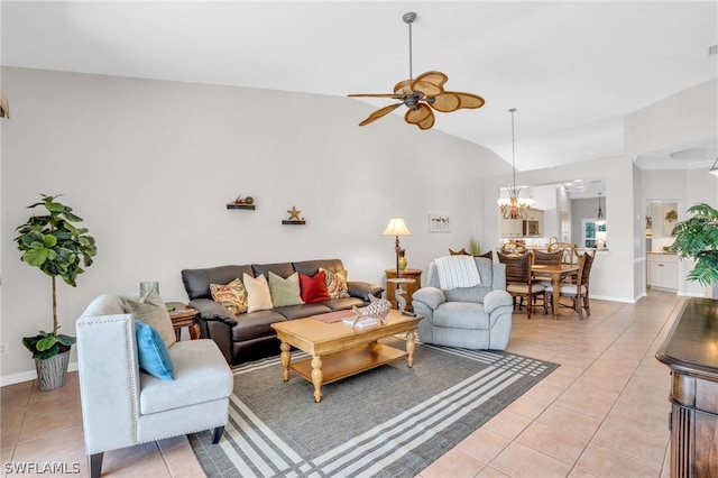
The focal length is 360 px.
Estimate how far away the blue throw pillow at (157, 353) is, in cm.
201.4
